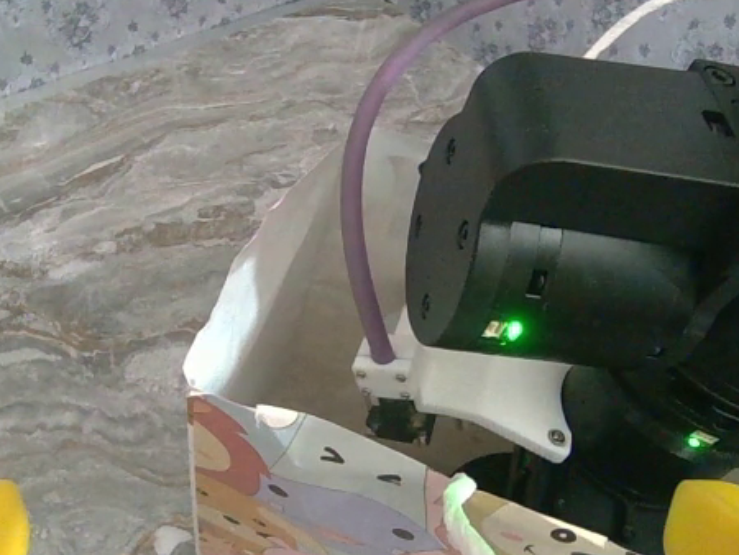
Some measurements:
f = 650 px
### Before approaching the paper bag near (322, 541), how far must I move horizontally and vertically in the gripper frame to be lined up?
The gripper should go 0.7 cm left and 9.8 cm down.

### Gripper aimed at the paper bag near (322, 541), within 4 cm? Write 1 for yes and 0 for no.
0

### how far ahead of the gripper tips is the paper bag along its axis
The paper bag is 8.4 cm ahead.

